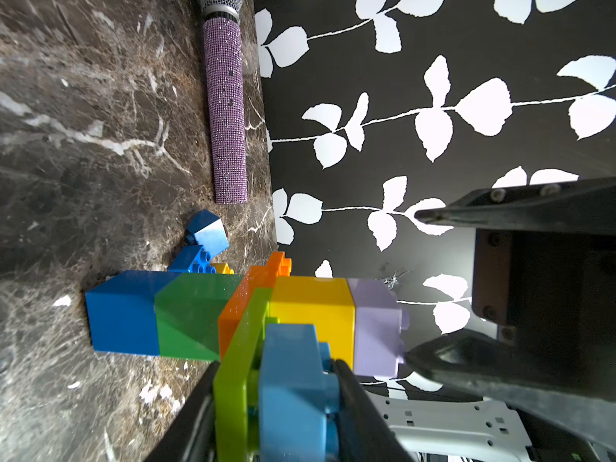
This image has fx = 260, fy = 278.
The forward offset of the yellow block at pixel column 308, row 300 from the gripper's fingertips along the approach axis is three centimetres.
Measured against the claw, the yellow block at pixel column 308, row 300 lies right.
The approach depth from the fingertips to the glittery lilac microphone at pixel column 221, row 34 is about twenty-seven centimetres.
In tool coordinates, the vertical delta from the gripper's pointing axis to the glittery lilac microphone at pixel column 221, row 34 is thirteen centimetres up.
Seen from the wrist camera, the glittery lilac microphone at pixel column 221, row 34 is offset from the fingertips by five centimetres left.
